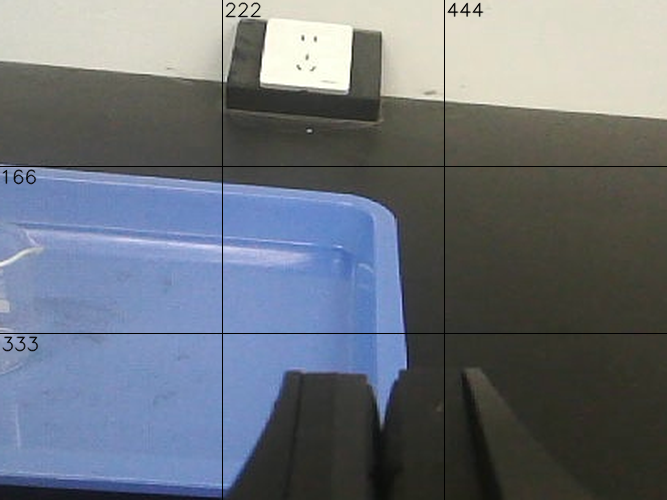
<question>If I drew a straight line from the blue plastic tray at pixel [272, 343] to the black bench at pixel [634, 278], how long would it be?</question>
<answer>25.1 centimeters.</answer>
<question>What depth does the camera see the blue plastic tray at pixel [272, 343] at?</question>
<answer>42.2 centimeters.</answer>
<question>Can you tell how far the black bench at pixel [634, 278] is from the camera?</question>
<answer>51.2 centimeters.</answer>
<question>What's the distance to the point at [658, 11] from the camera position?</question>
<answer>77.5 centimeters.</answer>
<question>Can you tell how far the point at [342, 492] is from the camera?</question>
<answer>8.7 centimeters.</answer>
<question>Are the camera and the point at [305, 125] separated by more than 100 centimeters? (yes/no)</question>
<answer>No.</answer>
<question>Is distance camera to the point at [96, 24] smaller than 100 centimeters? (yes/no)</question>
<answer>Yes.</answer>
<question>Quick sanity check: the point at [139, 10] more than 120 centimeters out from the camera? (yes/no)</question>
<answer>No.</answer>
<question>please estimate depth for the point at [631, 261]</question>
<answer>53.4 centimeters.</answer>
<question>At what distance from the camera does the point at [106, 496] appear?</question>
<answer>32.4 centimeters.</answer>
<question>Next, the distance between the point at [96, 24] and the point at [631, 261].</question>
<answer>57.1 centimeters.</answer>
